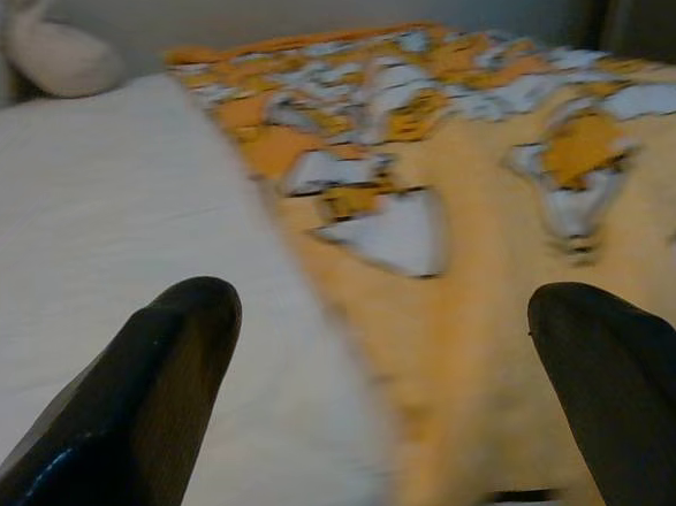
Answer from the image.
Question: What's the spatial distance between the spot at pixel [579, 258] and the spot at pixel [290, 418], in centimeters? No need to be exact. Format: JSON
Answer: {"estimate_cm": 25}

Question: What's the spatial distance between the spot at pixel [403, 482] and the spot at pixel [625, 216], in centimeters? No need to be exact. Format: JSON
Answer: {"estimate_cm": 28}

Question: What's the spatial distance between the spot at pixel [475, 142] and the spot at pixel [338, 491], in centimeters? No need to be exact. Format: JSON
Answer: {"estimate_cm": 36}

